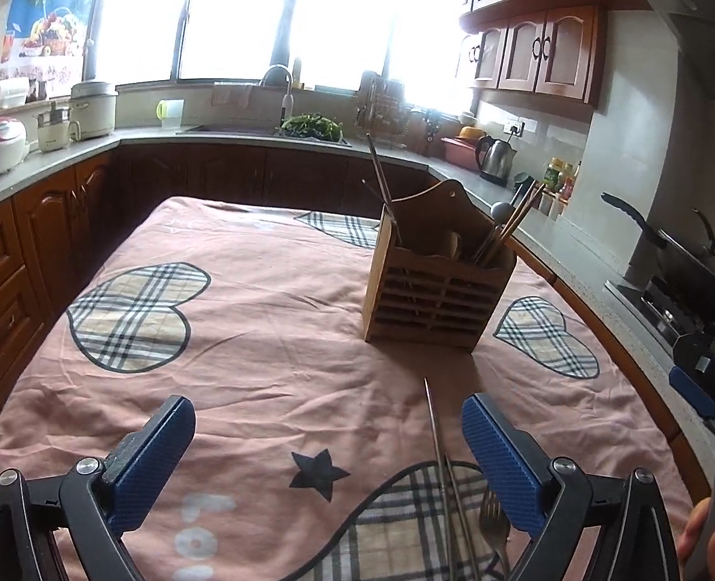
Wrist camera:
So how much further back is the surface at (133, 204) than the surface at (305, 287), then? by 0.85 metres
Please compute the straight-line distance between the surface at (456, 240) and the surface at (288, 163). Around 1.20 metres, point to point.
What is the true 3D distance from the surface at (305, 287) to the surface at (408, 184)? ~1.17 metres
Which one is more in the foreground, the surface at (408, 184) or the surface at (456, 240)? The surface at (456, 240), by the look of it.
Quick one: how much further out is the surface at (306, 73) than the surface at (288, 163)? Close to 0.30 metres.
What's the camera's distance to the surface at (428, 337)? Approximately 0.38 metres.
What's the spatial distance between the surface at (306, 73) and the surface at (428, 337)? Around 1.88 metres, point to point.
